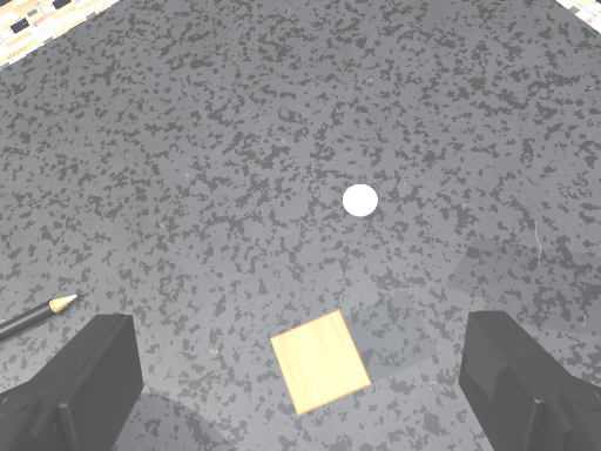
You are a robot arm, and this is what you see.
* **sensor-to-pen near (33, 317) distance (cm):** 24.3
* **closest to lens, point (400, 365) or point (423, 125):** point (400, 365)
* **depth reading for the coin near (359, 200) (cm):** 25.3
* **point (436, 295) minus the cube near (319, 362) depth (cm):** 4.0
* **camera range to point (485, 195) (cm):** 24.7
